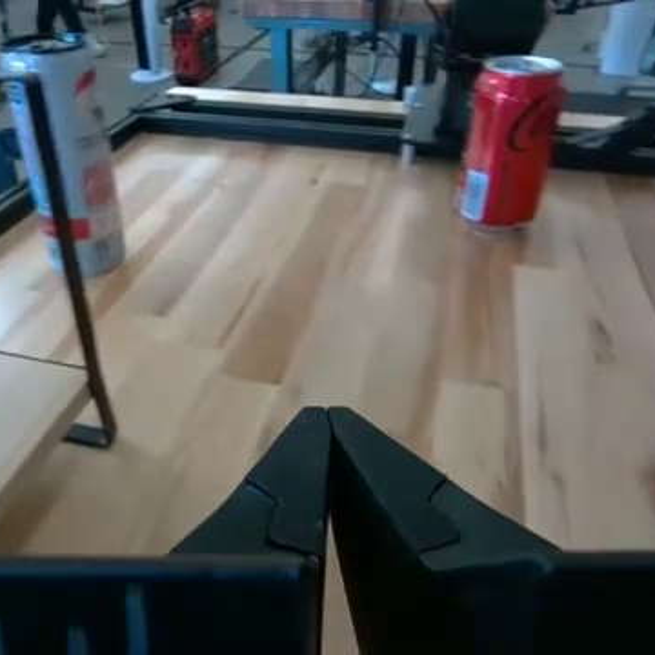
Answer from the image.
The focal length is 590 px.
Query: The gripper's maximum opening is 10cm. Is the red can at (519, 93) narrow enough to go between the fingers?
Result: Yes.
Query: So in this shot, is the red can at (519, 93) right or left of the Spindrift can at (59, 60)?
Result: Right.
